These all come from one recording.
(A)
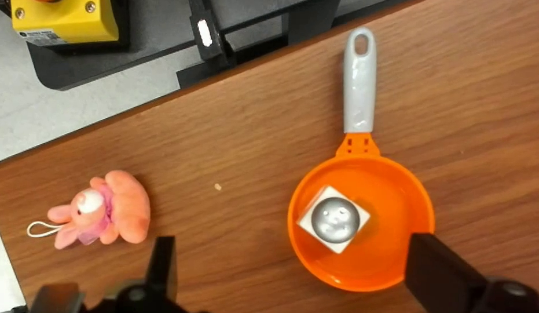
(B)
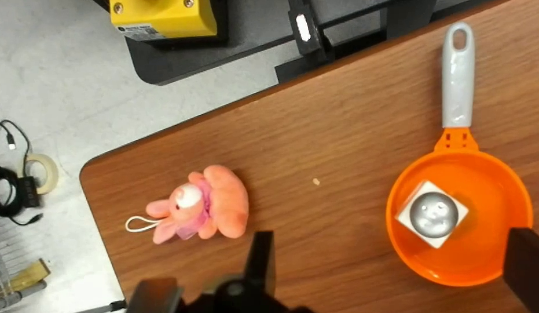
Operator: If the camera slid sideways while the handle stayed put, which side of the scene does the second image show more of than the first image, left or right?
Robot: left
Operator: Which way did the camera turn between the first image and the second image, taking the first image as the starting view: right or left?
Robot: left
